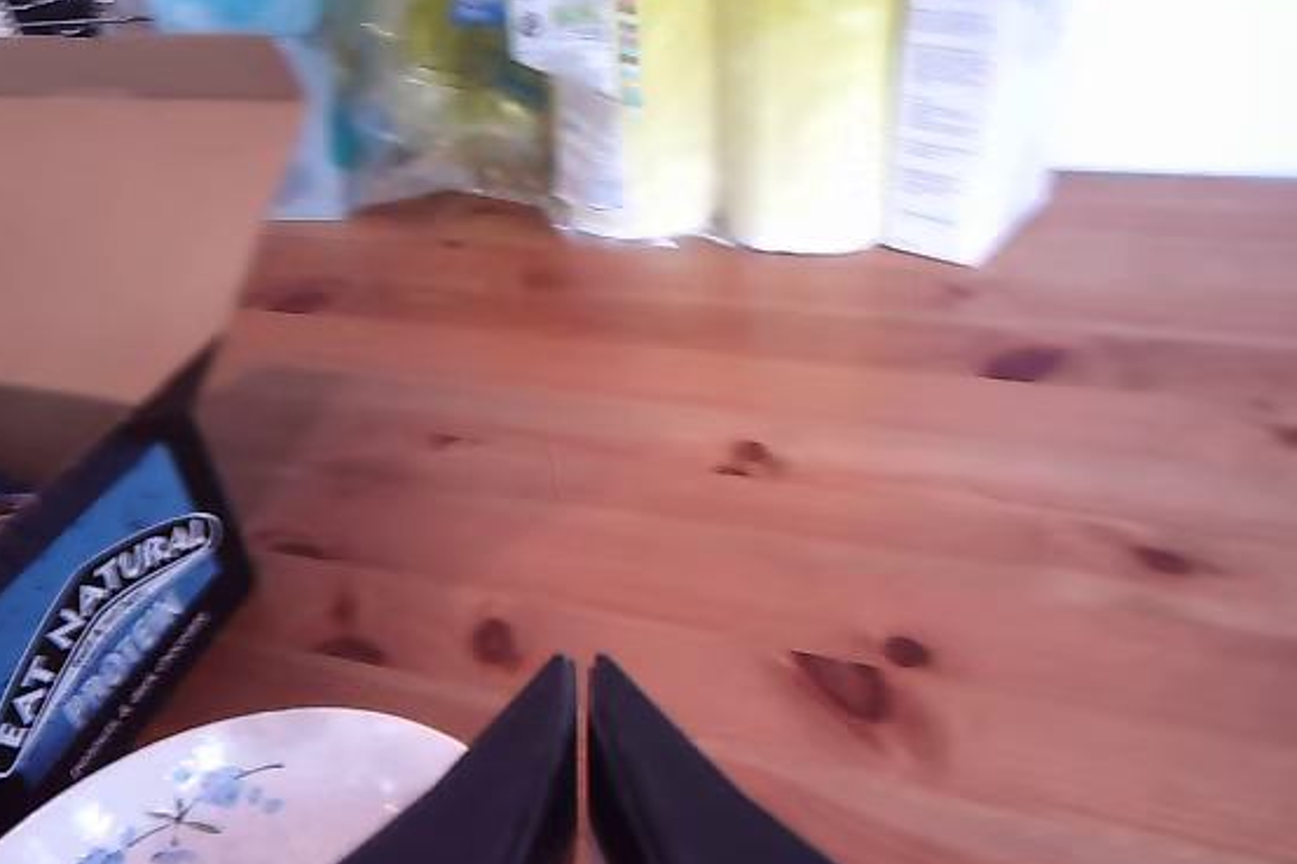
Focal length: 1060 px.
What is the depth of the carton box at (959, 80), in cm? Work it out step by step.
True size ≈ 8.1 cm
Edge pixels: (902, 73), (1048, 91)
Size in the image = √((1048 − 902)² + (91 − 73)²) = 147 px
Depth = focal length × true size ÷ size in the image = 1060 × 8.1 ÷ 147 = 58.4 cm
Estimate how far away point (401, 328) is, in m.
0.61
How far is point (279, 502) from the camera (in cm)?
49.4
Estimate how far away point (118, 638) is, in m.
0.37
